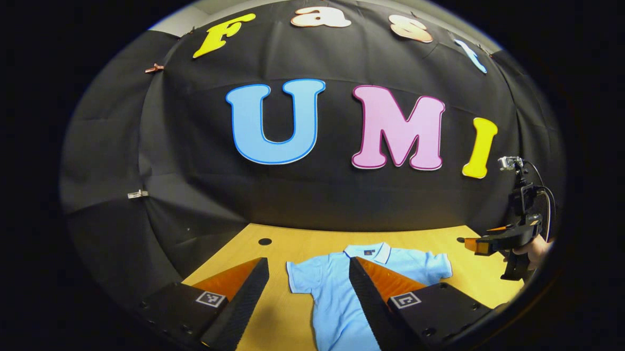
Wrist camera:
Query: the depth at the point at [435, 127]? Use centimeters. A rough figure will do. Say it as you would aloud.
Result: forty-four centimetres
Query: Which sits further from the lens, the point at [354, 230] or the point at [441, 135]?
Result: the point at [354, 230]
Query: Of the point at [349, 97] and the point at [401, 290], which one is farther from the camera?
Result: the point at [349, 97]
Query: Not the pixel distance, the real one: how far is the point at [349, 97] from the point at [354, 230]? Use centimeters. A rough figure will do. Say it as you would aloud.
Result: fifty-six centimetres
